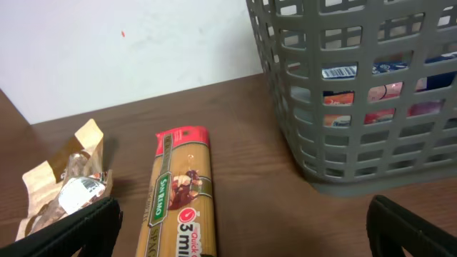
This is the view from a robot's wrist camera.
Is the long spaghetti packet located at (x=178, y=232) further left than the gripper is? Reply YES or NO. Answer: YES
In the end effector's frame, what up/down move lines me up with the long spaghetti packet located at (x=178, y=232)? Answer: down: 123 mm
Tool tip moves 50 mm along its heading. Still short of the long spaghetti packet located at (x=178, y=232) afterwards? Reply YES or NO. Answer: YES
